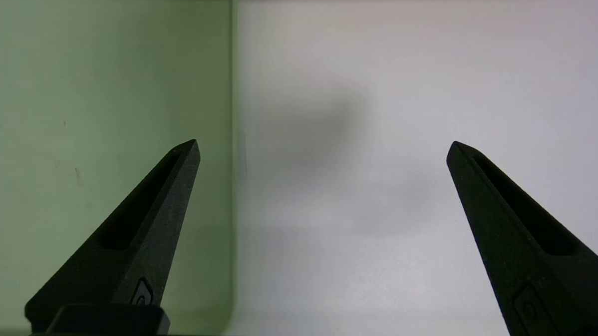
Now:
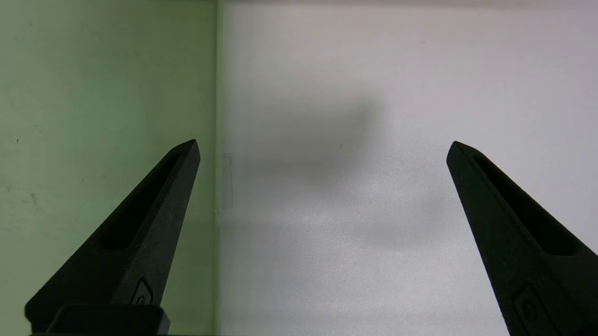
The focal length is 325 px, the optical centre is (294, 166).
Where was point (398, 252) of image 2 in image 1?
[391, 240]
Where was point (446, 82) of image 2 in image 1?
[440, 82]
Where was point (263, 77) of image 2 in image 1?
[271, 72]
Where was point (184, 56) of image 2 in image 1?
[201, 51]
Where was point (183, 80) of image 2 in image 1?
[198, 72]
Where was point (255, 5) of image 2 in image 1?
[266, 7]
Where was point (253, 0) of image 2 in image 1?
[265, 2]
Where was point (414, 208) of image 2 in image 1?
[407, 199]
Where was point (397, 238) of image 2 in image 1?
[390, 226]
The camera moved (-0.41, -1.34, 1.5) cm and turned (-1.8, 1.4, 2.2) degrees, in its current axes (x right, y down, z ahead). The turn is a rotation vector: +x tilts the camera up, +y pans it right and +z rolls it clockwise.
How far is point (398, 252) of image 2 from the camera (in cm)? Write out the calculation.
In image 1: (391, 240)
Lens distortion: small
Without the rotation = (391, 240) rotated by (1.8, -1.4, -2.2) degrees = (384, 225)
Parallax in y = 225 - 252 = -27 px
Pixels from centre = 225 - 166 = 59 px
Depth = (focal length · move down - pixels from centre · move ahead) / parallax = (325 · (-1.34) - 59 · 1.5) / (-27) = (-435.5 - 88.5) / (-27) = -524 / (-27) = 19.4 cm
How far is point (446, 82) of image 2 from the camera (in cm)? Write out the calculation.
In image 1: (440, 82)
Lens distortion: small
Without the rotation = (440, 82) rotated by (1.8, -1.4, -2.2) degrees = (428, 67)
Parallax in x = 428 - 446 = -18 px
Pixels from centre = 428 - 294 = 134 px
Depth = (focal length · move right - pixels from centre · move ahead) / parallax = (325 · (-0.41) - 134 · 1.5) / (-18) = (-133.25 - 201) / (-18) = -334.25 / (-18) = 18.6 cm
